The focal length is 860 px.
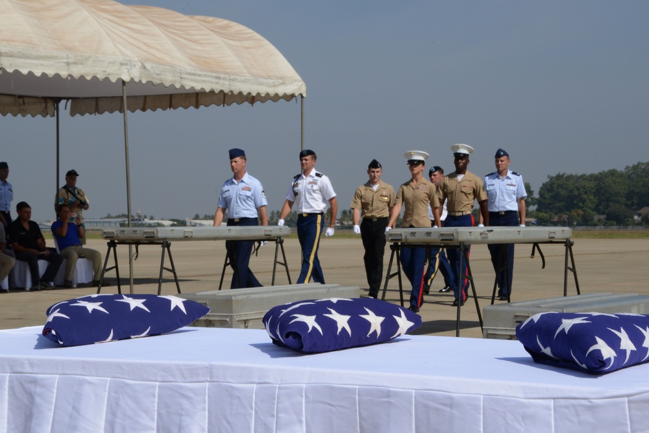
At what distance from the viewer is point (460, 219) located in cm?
1019

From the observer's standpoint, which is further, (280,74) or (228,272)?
(228,272)

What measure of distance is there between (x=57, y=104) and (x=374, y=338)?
41.1ft

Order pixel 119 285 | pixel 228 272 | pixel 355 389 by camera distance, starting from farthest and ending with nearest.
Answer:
pixel 228 272, pixel 119 285, pixel 355 389

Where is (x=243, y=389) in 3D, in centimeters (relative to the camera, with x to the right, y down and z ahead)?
(-30, 64, 320)

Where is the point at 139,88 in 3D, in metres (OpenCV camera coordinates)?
(-2.86, -1.98, 13.31)

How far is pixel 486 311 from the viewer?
5.34 m

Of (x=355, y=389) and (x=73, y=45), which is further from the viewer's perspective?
(x=73, y=45)

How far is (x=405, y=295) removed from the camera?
1108 cm

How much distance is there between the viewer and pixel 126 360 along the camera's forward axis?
3406mm

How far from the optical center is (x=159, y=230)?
7.75 meters

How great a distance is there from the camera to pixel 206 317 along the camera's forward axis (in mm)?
6207

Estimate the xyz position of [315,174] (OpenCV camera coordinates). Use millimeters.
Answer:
(-110, -486, 10078)

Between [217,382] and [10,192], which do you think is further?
[10,192]

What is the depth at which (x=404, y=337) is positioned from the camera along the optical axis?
13.4 feet

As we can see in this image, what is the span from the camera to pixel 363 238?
11141 millimetres

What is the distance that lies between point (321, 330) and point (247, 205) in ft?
21.5

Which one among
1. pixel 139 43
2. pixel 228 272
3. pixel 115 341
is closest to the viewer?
pixel 115 341

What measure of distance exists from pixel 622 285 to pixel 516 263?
6540 millimetres

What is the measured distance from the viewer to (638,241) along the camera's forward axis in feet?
133

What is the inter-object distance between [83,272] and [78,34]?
13.2ft

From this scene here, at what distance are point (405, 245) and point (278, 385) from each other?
415cm

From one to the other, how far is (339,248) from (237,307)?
972 inches
